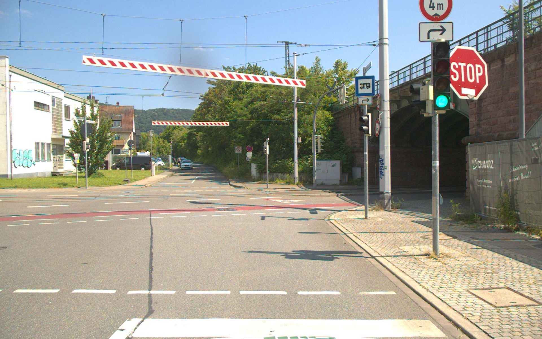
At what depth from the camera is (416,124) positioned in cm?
3336

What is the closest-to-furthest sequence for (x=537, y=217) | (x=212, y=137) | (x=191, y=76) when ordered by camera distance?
(x=537, y=217), (x=191, y=76), (x=212, y=137)

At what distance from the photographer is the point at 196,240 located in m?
9.58

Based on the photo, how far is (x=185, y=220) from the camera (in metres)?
13.1

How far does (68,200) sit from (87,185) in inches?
416

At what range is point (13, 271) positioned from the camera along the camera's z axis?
6553mm

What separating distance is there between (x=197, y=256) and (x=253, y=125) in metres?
31.9

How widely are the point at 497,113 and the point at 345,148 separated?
1826 centimetres

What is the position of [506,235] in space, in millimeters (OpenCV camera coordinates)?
(4853, 1378, 9581)

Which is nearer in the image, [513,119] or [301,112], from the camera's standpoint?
[513,119]

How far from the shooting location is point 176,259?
760 cm

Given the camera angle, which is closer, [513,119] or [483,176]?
[483,176]

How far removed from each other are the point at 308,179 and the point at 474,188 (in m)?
23.2

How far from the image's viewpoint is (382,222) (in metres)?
12.5

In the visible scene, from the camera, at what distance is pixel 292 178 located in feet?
117

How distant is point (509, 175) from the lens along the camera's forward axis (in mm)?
10476

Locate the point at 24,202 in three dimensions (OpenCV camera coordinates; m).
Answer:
(-10.59, 1.44, 19.20)

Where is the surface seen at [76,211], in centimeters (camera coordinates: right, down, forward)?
(-660, 142, 1513)

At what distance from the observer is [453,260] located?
24.1ft

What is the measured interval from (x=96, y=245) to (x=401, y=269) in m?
5.84

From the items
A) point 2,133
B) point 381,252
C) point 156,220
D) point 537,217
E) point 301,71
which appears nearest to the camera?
point 381,252

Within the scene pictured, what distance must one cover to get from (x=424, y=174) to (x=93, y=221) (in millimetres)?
28844

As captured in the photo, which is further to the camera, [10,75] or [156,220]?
[10,75]
